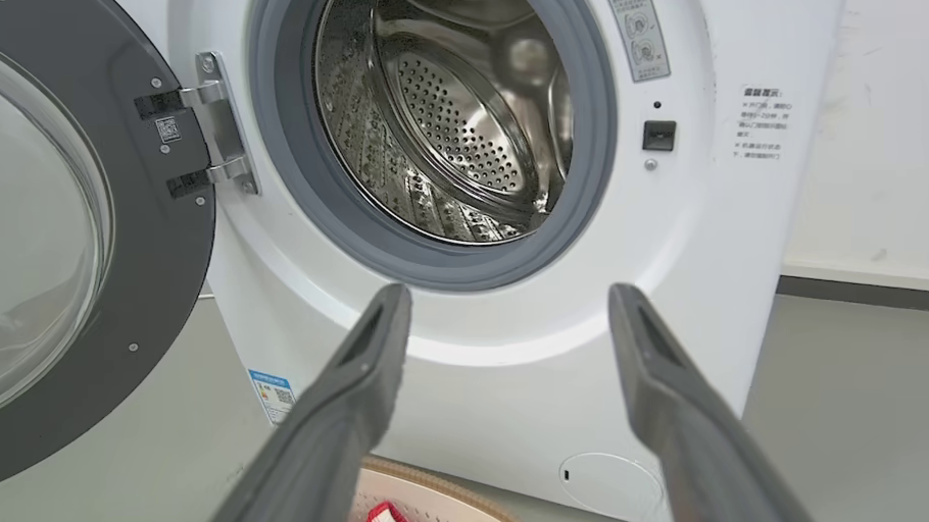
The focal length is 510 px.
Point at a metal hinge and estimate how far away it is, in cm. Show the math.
Location: (212, 128)
Endpoints: (196, 55), (233, 179)
Apparent size = √((233 - 196)² + (179 - 55)²) = 129 px
True size ≈ 11.9 cm
Distance from the camera = focal length · true size / apparent size = 510 · 11.9 / 129 = 47.0 cm
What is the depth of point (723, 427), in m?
0.076
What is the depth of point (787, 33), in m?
0.301
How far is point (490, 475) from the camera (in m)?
0.631
